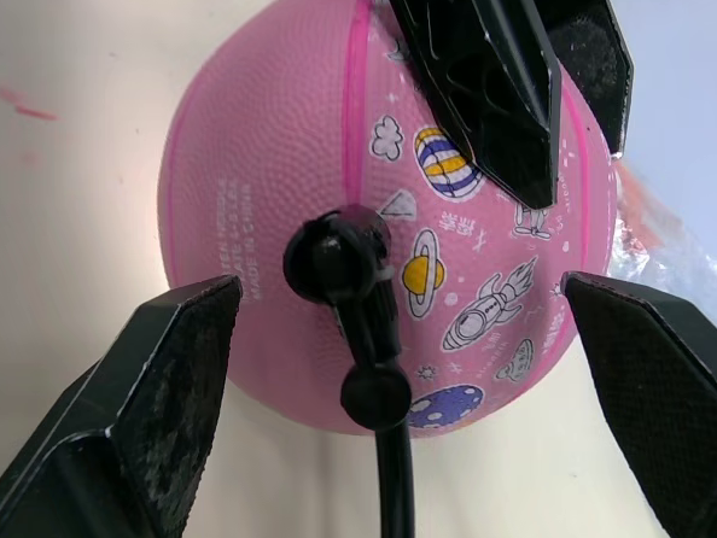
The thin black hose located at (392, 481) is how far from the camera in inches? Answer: 4.0 inches
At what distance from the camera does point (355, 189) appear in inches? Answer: 4.0 inches
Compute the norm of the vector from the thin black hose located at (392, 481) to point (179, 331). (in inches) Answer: 2.3 inches
